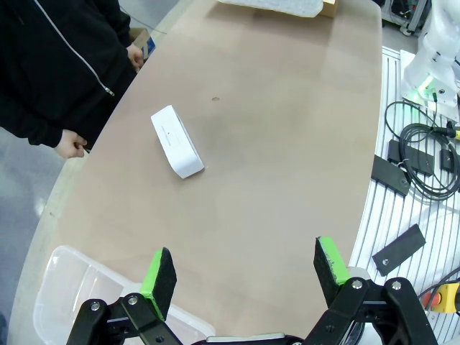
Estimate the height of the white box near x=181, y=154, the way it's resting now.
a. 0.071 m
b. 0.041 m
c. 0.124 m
a.
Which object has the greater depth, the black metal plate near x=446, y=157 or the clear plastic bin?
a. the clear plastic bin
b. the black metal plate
b.
